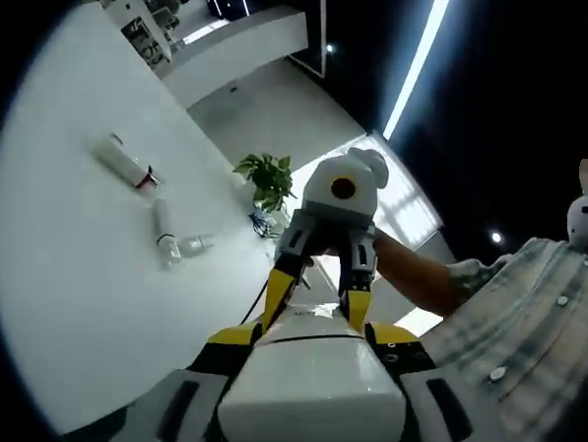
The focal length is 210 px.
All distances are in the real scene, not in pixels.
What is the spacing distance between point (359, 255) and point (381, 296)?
2483mm

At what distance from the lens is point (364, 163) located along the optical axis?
0.217m

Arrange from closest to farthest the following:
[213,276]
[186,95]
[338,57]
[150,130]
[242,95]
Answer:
[213,276]
[150,130]
[186,95]
[338,57]
[242,95]

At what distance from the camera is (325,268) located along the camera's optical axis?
243.6 centimetres

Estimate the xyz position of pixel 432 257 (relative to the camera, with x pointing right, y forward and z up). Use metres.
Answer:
(1.862, 2.319, -0.474)

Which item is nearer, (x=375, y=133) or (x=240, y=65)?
(x=240, y=65)

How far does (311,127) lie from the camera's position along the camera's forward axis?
109.72 inches

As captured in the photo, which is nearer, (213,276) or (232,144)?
(213,276)

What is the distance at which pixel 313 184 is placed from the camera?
0.214 meters

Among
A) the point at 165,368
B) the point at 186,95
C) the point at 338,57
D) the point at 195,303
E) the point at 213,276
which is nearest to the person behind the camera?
the point at 165,368

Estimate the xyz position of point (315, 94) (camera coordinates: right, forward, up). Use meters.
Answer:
(0.309, 2.903, 2.050)

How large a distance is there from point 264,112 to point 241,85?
2.904ft

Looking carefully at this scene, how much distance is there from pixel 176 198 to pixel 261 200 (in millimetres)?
720

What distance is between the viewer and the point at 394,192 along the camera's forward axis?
255.2 cm

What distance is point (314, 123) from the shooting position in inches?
110.10

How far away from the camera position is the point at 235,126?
287.7cm

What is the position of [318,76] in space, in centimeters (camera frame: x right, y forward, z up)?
(36.5, 292.8, 248.5)

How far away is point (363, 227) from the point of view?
226 millimetres

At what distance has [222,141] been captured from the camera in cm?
285.0

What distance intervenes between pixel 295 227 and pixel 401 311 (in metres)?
2.662

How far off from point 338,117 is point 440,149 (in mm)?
1550

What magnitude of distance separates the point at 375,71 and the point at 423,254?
8.208 feet

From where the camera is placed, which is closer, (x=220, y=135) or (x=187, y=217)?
(x=187, y=217)
